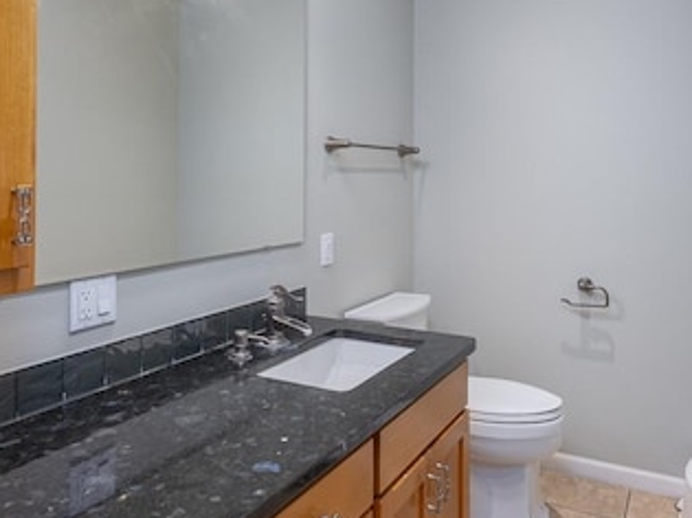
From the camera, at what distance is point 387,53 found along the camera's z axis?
2632 millimetres

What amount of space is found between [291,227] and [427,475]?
2.96ft

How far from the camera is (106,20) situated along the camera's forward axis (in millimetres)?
1409

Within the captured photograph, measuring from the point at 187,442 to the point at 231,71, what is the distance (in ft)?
3.67

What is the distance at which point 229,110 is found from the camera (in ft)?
6.02

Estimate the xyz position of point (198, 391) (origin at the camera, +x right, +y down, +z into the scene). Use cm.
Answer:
(-34, 30, 146)

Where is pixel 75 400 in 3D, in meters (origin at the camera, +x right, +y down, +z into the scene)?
(-0.60, 0.30, 1.41)

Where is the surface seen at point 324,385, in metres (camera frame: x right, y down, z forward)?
(-0.06, 0.36, 1.86)

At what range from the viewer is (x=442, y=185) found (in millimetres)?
2899

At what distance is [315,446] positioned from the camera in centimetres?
117

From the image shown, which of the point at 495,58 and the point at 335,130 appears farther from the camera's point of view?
the point at 495,58

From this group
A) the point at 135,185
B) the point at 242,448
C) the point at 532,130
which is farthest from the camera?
the point at 532,130

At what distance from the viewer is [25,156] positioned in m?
0.98

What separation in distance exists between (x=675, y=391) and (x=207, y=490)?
2.20 metres

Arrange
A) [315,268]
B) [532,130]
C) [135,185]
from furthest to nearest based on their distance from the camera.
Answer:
[532,130], [315,268], [135,185]

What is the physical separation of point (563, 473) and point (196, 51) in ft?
7.79

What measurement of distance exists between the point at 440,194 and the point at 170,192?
1.59 metres

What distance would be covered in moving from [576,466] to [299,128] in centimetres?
194

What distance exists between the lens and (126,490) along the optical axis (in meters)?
1.03

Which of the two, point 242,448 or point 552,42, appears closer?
point 242,448

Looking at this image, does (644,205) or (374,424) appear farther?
(644,205)

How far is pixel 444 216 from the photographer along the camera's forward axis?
9.56 ft

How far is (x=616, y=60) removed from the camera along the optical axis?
244 cm
